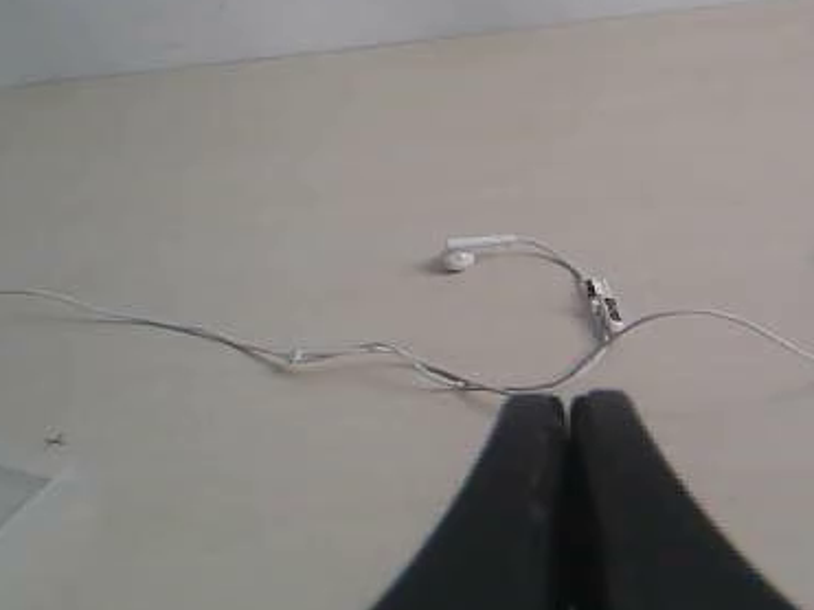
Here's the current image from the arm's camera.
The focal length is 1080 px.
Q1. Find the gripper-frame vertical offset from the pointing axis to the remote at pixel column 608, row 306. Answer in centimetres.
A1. down by 14.8 cm

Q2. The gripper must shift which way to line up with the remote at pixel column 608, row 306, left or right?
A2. right

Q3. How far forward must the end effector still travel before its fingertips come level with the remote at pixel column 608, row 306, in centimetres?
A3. 32.5 cm

